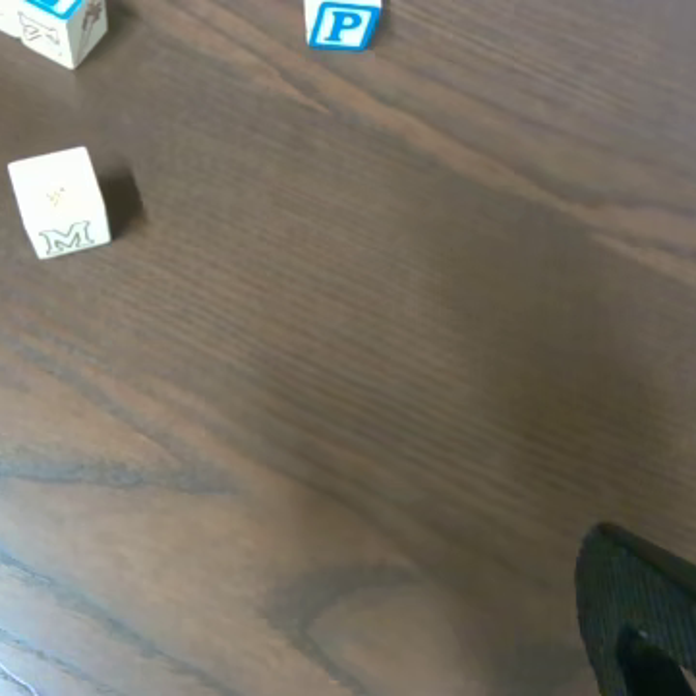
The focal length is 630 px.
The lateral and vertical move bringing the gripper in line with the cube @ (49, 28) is 93 millimeters left and 84 millimeters up.
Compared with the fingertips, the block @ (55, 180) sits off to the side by 80 millimeters left.
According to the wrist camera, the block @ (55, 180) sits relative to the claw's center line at 29 millimeters up.
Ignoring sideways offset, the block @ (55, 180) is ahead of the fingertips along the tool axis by 171 millimeters.
